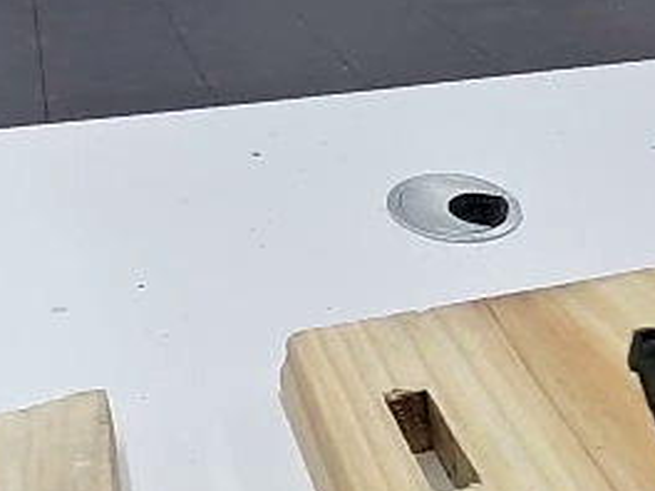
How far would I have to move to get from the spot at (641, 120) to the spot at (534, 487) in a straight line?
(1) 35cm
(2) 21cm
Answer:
(1)
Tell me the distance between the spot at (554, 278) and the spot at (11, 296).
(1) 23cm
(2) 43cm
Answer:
(1)
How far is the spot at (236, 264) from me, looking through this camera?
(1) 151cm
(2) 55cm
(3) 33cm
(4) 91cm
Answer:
(3)
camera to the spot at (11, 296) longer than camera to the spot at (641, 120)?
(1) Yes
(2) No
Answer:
(2)
